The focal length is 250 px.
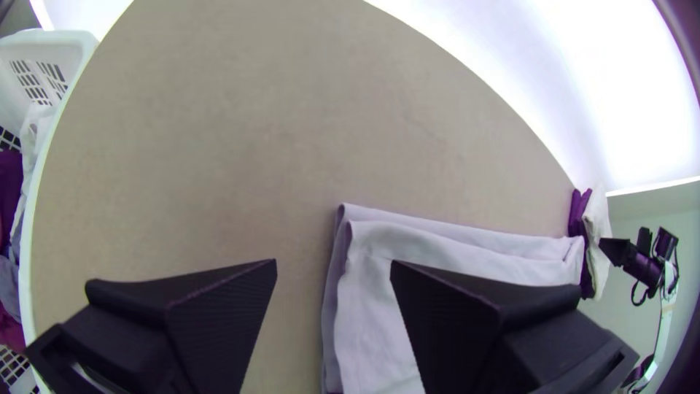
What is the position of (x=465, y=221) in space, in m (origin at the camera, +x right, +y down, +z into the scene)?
(0.133, 0.020, 0.227)

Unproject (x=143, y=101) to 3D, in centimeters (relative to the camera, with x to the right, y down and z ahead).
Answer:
(-12.8, -6.8, 12.5)

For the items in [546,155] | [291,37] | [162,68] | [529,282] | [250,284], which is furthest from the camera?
[546,155]

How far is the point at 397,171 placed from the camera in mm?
197

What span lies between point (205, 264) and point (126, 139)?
3.87 inches

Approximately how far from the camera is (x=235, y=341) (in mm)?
69

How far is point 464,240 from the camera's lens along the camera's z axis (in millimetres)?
220

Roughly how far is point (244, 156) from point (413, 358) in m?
0.215

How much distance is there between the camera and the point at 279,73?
0.166 m

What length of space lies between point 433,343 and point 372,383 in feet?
0.480

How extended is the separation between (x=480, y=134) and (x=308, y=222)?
0.235 m

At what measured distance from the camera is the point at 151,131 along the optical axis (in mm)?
127

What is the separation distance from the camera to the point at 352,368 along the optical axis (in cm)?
16.2

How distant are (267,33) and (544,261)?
47.3 cm

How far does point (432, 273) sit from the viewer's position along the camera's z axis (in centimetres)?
7.4

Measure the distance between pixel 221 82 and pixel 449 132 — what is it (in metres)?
0.214

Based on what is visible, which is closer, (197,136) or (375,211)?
(197,136)

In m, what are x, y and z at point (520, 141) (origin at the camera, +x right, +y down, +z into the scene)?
(0.303, -0.098, 0.313)

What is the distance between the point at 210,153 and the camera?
0.143m

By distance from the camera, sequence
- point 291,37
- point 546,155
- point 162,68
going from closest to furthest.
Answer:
1. point 162,68
2. point 291,37
3. point 546,155

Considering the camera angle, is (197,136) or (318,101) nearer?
(197,136)

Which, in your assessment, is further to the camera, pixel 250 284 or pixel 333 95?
pixel 333 95

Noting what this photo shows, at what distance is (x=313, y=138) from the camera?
0.562 feet
